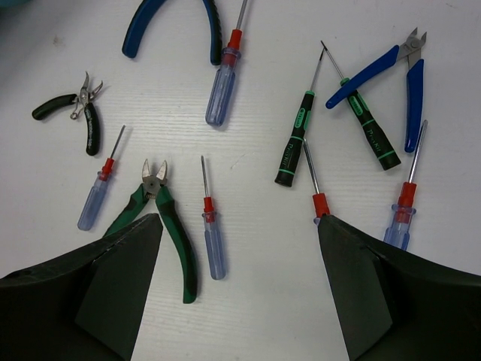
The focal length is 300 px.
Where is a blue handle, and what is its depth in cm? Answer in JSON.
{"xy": [388, 59], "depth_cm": 27.6}
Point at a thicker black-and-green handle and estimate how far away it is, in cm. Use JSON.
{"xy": [293, 150], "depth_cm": 28.6}
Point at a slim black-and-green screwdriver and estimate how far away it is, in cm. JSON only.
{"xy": [378, 141], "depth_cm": 27.2}
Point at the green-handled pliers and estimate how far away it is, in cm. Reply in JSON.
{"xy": [152, 188], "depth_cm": 31.0}
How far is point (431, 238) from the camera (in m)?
0.271
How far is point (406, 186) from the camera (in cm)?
26.8
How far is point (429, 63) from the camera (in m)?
0.281
